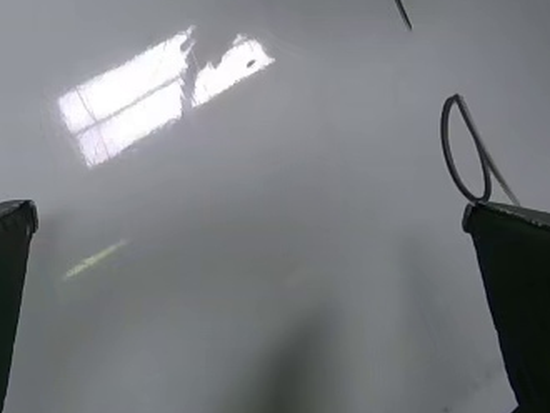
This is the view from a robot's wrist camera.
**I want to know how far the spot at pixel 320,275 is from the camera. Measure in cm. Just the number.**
15

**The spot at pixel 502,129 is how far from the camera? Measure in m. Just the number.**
0.17

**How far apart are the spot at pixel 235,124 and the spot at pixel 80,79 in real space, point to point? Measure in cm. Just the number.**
4

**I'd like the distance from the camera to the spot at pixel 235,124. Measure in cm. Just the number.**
15

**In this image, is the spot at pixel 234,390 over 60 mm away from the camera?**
yes

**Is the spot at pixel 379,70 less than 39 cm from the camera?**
yes

